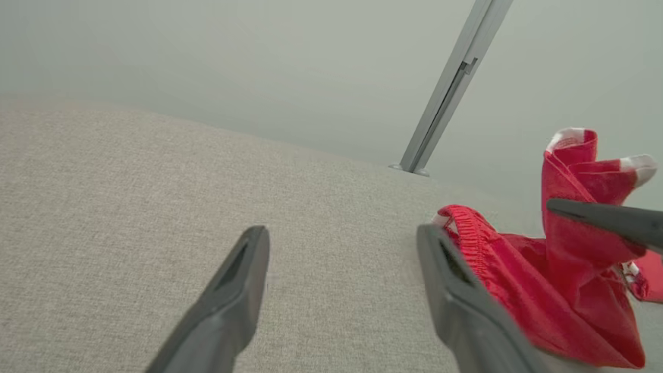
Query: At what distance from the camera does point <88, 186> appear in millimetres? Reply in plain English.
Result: That's 309 millimetres.
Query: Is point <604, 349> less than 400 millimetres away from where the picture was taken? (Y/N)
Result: Y
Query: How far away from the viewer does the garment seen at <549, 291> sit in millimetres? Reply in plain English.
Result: Maybe 278 millimetres.
